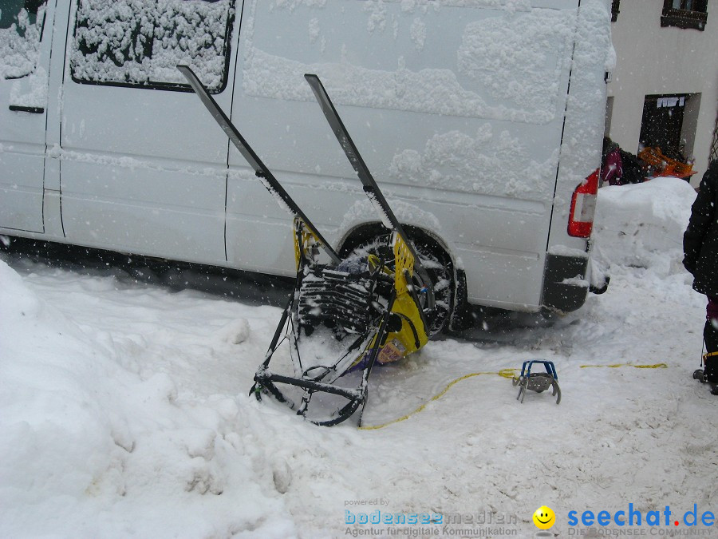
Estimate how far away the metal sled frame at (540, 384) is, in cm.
366.6
